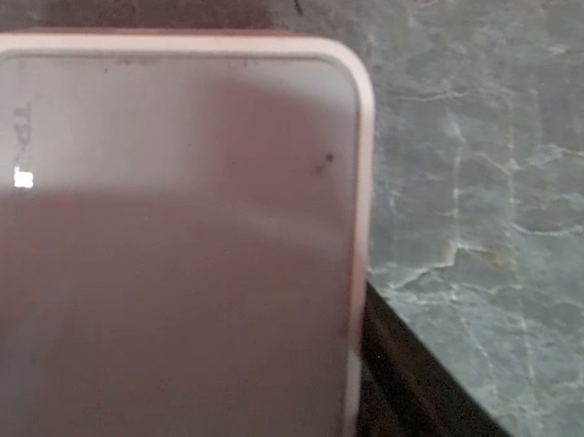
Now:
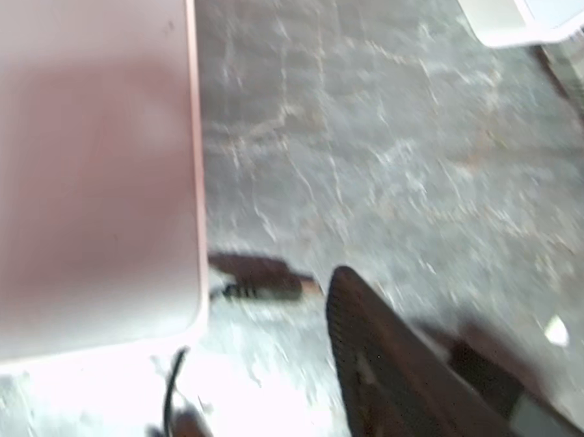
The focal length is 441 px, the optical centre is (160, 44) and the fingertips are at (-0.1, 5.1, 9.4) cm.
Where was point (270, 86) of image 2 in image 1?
[436, 210]
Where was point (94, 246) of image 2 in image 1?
out of view
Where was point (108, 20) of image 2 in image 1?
[223, 138]
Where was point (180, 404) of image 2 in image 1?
out of view
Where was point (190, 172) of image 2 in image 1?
[341, 370]
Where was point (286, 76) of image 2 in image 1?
[459, 198]
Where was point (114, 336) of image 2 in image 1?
out of view
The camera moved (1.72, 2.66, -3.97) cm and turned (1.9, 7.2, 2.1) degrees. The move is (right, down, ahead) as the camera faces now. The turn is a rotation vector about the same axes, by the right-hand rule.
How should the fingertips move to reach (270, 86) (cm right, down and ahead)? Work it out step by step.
Same point in image 1: (436, 210)
Lens distortion: small
With the camera's turn undone = (436, 210) rotated by (-1.9, -7.2, -2.1) degrees = (373, 206)
Disparity in y = 206 − 86 = 120 px
Pixels from centre = 206 − 44 = 162 px
Depth = (focal length × move down − pixels from centre × move ahead) ÷ disparity = (441 × 2.66 − 162 × (-3.97)) ÷ 120 = (1173.06 − (-643.14)) ÷ 120 = 1816.2 ÷ 120 = 15.1 cm
Right of the camera = (x − centre x) × depth ÷ focal length = (270 − 160) × 15.1 ÷ 441 = 3.8 cm
Down from the camera = (y − centre y) × depth ÷ focal length = (86 − 44) × 15.1 ÷ 441 = 1.4 cm
Offset = (right, down, depth) − fingertips = (3.8, 1.4, 15.1) − (-0.1, 5.1, 9.4) = (3.9, -3.7, 5.7) cm
Between the fingers? no
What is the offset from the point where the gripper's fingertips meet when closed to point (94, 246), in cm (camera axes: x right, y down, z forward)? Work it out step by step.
Same point in image 1: out of view, so can't triangulate
Estimated depth ≈ 12.2 cm
Right of the camera ≈ -1.8 cm
Down from the camera ≈ 5.2 cm
Offset = (right, down, depth) − fingertips = (-1.8, 5.2, 12.2) − (-0.1, 5.1, 9.4) = (-1.7, 0.1, 2.8) cm
Between the fingers? no
